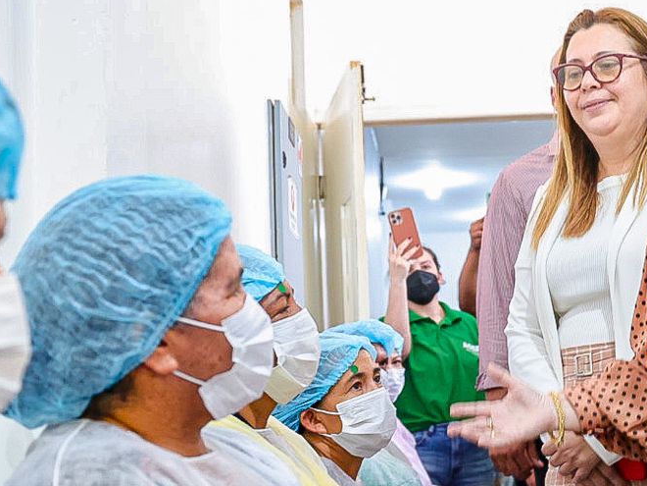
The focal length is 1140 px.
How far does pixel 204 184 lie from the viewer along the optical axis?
119 inches

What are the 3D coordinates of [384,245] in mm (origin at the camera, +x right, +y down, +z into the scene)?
(517, 25, 9566)

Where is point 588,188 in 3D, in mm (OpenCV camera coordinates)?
(551, -115, 2340)

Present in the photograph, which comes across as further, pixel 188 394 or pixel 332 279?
pixel 332 279

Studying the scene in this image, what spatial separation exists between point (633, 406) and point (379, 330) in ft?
3.66

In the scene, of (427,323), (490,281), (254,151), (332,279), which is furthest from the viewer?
(332,279)

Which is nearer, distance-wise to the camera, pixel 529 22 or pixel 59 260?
pixel 59 260

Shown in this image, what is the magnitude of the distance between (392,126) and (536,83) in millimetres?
846

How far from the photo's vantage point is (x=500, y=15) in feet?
20.6

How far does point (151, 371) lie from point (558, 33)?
207 inches

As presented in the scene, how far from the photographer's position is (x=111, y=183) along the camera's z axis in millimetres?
1340

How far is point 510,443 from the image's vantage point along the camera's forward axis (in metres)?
1.96

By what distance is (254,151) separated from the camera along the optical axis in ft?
13.0

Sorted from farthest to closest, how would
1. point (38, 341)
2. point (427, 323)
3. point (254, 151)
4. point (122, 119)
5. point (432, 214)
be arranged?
point (432, 214) > point (427, 323) > point (254, 151) > point (122, 119) > point (38, 341)

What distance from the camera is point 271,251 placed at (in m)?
4.16

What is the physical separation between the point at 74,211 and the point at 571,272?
1.20 metres

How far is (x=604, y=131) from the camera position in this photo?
2275 mm

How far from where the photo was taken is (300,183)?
16.4 feet

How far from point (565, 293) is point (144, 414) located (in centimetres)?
115

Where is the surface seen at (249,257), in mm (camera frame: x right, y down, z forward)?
(-133, 27, 2128)

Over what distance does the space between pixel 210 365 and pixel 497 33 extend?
5183mm

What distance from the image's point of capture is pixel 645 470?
203 centimetres

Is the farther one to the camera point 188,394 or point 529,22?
point 529,22
